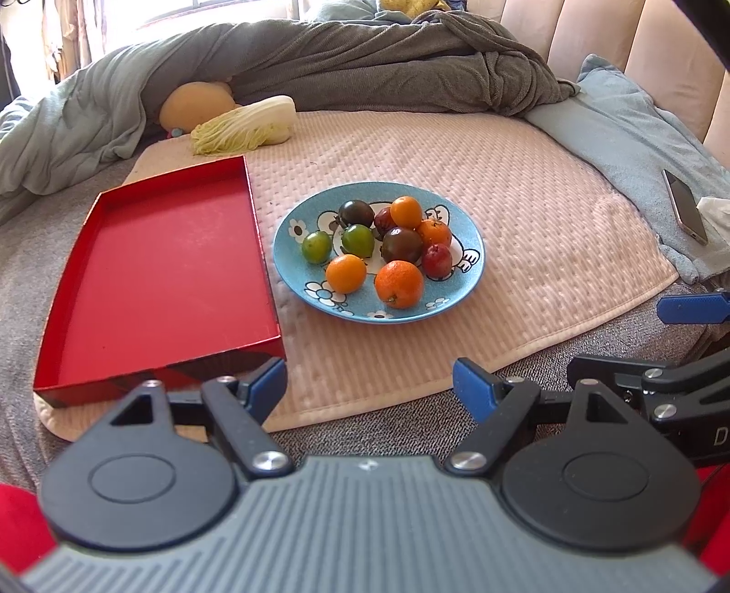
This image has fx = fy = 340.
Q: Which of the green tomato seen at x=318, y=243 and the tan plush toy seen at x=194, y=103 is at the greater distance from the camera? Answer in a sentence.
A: Given the green tomato seen at x=318, y=243 and the tan plush toy seen at x=194, y=103, the farther one from the lens is the tan plush toy.
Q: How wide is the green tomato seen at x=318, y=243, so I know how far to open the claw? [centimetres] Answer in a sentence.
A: The green tomato seen at x=318, y=243 is approximately 2.9 centimetres in width.
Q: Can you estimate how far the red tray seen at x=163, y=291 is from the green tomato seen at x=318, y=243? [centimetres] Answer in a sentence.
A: From the green tomato seen at x=318, y=243 to the red tray seen at x=163, y=291 it is 16.8 centimetres.
